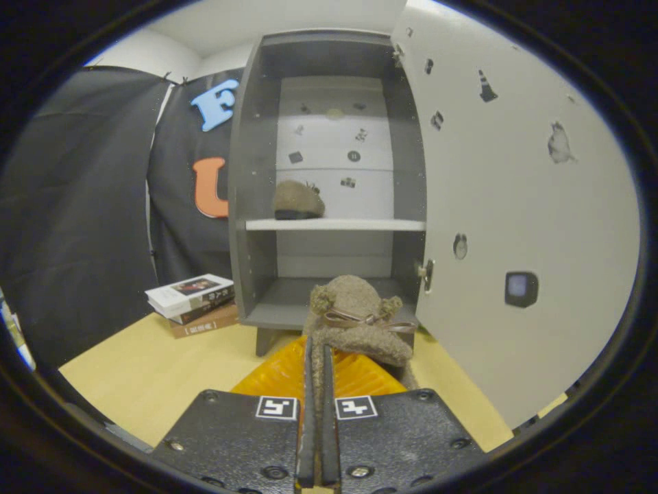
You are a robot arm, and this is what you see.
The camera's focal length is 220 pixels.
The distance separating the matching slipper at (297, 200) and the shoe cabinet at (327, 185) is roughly 24.7 cm.
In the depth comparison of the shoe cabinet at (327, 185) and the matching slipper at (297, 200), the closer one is the matching slipper.
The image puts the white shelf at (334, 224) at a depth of 36.2 cm.
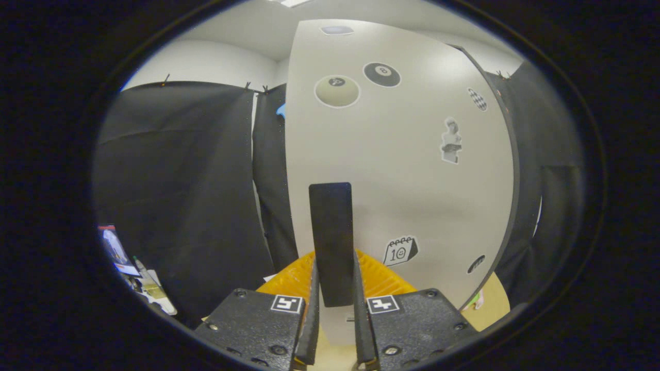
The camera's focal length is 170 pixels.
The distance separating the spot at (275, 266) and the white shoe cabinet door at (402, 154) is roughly 131.5 cm.
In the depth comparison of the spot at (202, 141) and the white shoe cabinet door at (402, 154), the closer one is the white shoe cabinet door at (402, 154).
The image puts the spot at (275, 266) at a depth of 114.2 cm.
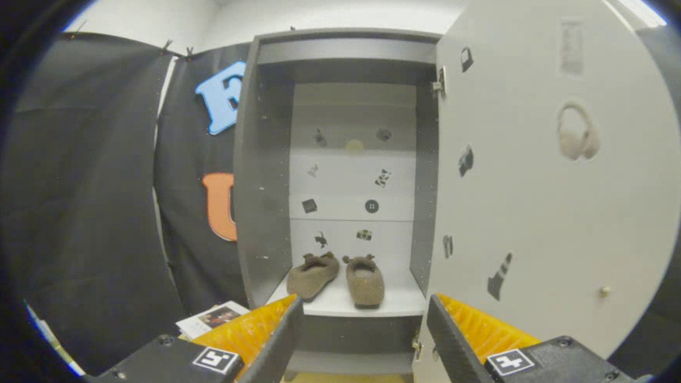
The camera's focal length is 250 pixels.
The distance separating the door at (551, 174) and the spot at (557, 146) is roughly 2.5 cm.
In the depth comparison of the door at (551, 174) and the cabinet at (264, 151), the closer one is the door.
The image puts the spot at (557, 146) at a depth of 13.3 cm.
